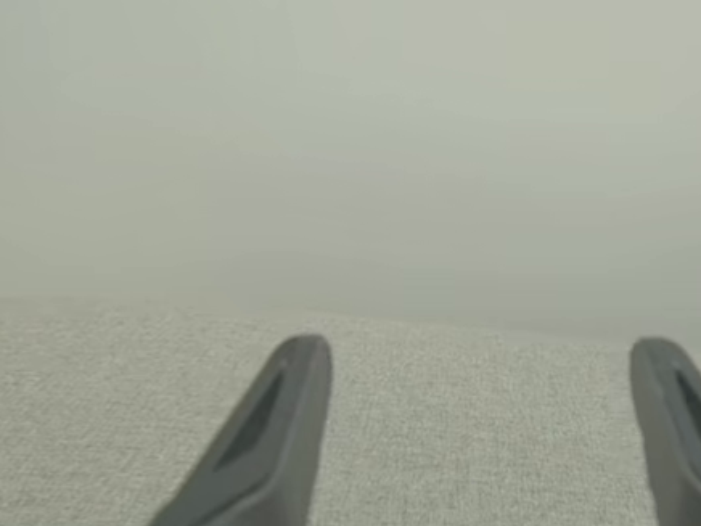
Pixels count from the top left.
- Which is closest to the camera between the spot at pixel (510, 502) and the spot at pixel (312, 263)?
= spot at pixel (510, 502)
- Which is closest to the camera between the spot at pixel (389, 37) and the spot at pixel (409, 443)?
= spot at pixel (409, 443)
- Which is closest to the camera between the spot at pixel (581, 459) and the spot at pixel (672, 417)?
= spot at pixel (672, 417)
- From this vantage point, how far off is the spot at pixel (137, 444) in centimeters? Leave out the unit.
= 34.3
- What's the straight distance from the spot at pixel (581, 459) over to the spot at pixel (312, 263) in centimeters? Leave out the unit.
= 47.4
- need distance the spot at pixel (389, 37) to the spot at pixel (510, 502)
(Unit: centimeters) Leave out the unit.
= 45.7
